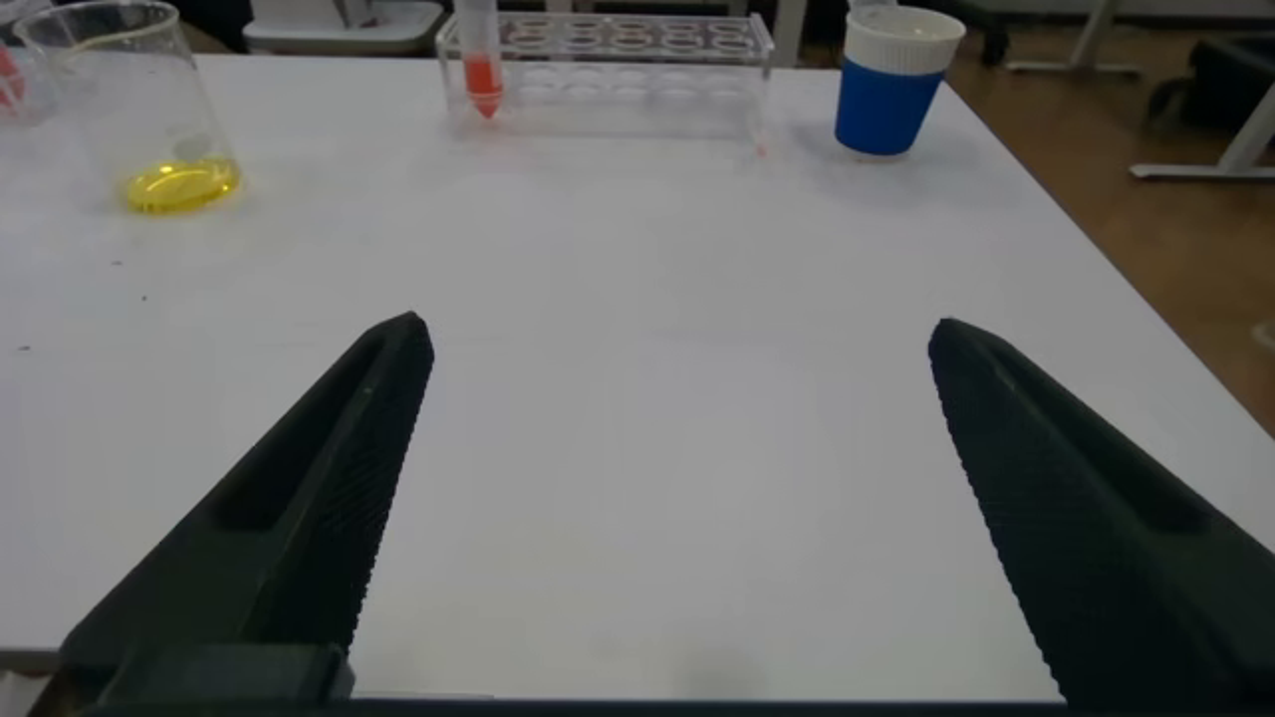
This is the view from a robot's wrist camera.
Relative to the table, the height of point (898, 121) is 3.3 centimeters.
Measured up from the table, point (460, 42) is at 6.9 centimeters.
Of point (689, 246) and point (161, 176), point (689, 246) is lower.
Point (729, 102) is 2.9 centimeters above the table.
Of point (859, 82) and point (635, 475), point (859, 82) is higher.
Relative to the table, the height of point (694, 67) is 5.2 centimeters.
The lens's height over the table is 22.6 centimeters.
